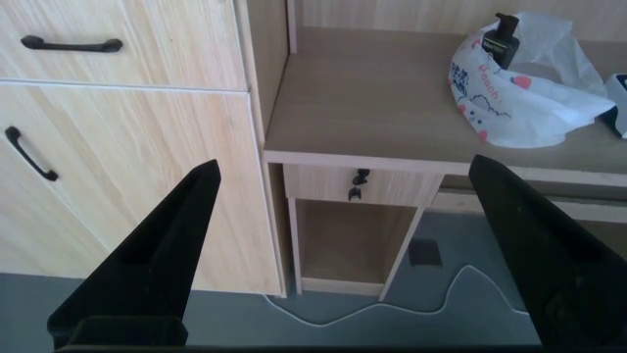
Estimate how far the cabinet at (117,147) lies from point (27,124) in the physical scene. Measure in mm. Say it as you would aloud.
One hundred thirty millimetres.
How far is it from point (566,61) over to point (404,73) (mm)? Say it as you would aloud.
Two hundred ninety-two millimetres.
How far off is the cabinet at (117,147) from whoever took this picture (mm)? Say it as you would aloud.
Five hundred twenty-seven millimetres.
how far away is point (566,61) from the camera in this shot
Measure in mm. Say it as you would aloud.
Five hundred ninety-two millimetres.
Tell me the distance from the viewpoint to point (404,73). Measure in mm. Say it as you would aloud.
Six hundred fifty-eight millimetres.
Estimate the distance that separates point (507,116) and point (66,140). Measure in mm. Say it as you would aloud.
Seven hundred thirteen millimetres.
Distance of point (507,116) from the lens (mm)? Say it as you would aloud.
Five hundred five millimetres.
